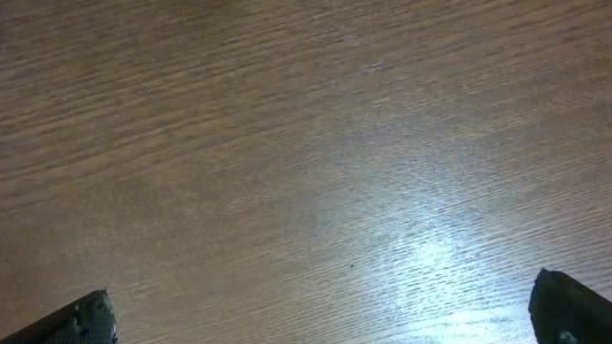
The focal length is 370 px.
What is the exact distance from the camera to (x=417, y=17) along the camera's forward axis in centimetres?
18.5

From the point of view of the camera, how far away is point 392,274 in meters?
0.225

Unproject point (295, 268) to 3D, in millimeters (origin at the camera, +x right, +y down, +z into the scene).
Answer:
(-6, 56, 215)

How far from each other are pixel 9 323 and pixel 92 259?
6.2 centimetres

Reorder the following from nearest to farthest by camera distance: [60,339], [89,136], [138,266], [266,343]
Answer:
[60,339]
[89,136]
[138,266]
[266,343]

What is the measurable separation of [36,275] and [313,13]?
19.8 centimetres

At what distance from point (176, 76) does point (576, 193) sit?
0.238m

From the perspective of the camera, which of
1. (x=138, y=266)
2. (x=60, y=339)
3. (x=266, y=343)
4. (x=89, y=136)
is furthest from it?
(x=266, y=343)

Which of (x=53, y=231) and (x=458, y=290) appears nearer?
(x=53, y=231)

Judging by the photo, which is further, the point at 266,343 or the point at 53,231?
the point at 266,343

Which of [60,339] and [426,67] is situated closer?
[60,339]

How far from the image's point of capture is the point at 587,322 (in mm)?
71

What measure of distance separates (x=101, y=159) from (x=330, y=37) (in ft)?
0.419

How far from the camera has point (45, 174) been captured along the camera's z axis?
0.589 ft

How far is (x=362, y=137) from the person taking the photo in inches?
7.80

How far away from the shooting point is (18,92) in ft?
0.551

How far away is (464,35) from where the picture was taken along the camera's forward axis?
0.191 metres

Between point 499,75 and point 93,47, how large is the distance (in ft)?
0.662

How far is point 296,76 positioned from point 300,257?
0.100 m

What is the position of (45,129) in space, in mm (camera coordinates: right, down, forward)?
(-125, -20, 174)

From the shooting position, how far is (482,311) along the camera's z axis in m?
0.243

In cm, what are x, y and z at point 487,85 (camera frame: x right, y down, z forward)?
(9.6, -4.6, 20.0)

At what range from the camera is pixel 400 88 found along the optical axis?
19.3 cm
